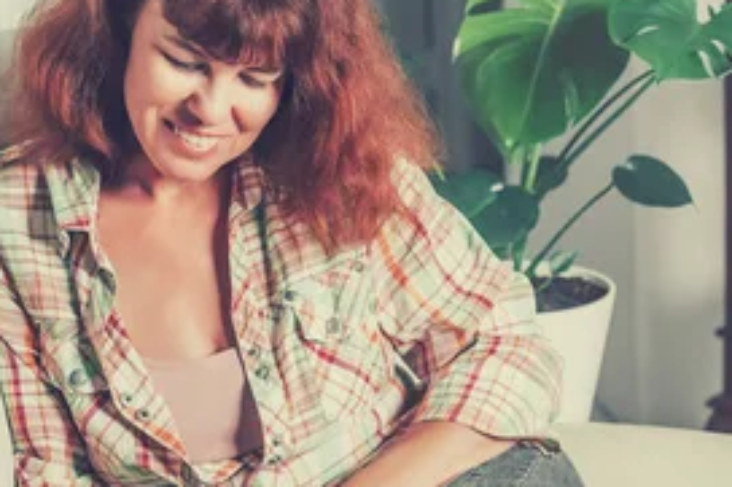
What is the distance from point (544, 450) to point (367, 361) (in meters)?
0.18

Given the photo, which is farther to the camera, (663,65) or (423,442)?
(663,65)

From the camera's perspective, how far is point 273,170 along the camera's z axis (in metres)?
1.88

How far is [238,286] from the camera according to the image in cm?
184

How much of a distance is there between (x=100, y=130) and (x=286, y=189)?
168 millimetres

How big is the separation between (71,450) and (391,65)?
17.5 inches

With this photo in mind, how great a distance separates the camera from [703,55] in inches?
110

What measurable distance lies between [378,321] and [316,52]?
259 mm

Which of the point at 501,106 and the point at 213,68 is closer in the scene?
the point at 213,68

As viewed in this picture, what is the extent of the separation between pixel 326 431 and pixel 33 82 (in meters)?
0.39

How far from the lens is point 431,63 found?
3.94 meters

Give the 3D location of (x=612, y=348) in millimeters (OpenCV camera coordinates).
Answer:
(417, 177, 3609)

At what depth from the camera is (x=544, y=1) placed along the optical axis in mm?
2713

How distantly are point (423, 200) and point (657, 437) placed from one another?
358 mm

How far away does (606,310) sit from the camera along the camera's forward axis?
113 inches

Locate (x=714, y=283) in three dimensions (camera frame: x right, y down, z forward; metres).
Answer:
(0.57, 0.07, 3.46)

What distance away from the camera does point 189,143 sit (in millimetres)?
1784

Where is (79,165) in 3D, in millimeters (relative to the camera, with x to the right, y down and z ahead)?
(-244, -66, 1833)

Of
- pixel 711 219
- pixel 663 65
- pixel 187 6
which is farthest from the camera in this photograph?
pixel 711 219

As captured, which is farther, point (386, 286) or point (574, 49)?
point (574, 49)

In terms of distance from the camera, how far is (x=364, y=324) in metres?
1.90

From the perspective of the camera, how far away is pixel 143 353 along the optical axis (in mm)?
1832

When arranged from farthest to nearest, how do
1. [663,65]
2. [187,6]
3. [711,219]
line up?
[711,219]
[663,65]
[187,6]
